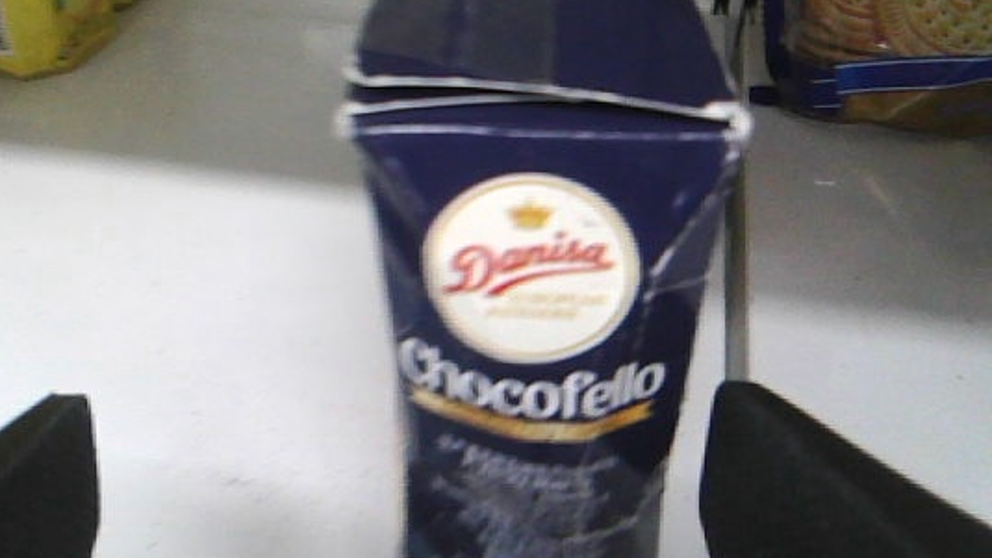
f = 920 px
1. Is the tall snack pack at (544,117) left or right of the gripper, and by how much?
0.6 in to the right
